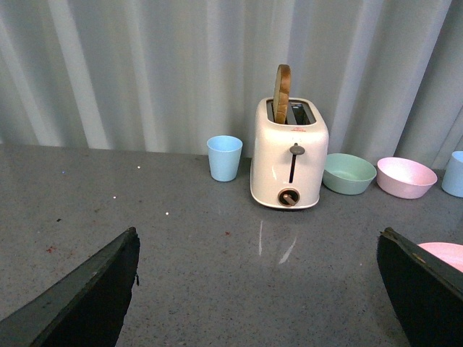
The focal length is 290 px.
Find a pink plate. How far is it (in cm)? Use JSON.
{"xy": [449, 253], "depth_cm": 43.5}
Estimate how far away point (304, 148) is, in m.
0.456
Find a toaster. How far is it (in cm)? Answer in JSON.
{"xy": [291, 148], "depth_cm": 46.1}
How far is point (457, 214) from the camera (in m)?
0.567
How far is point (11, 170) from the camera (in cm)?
66.4
